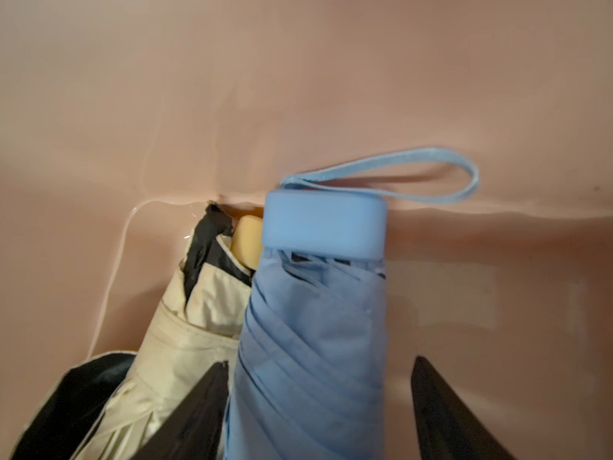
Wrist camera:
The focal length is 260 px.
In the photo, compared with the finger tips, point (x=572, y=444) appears lower.
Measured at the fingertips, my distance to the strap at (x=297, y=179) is 7.5 cm.
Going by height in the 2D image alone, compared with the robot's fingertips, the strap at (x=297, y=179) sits higher.
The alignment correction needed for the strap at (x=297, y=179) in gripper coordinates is 0.9 cm to the left and 5.6 cm up.
